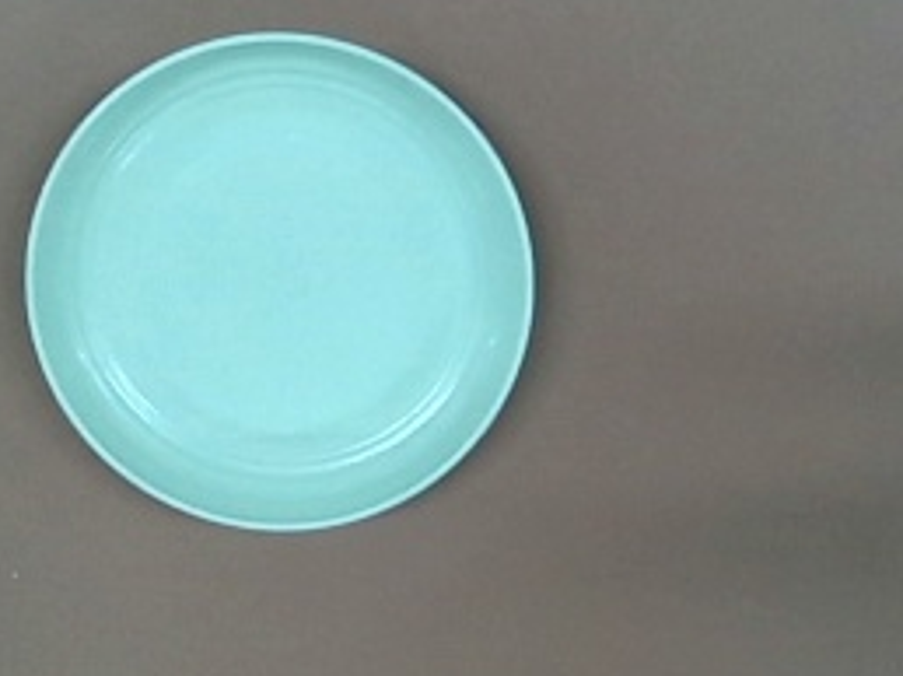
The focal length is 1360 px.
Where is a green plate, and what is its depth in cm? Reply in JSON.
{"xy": [281, 281], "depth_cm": 55.0}
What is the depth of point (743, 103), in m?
0.54
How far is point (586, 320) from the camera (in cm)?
56.2
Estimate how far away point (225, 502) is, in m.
0.56
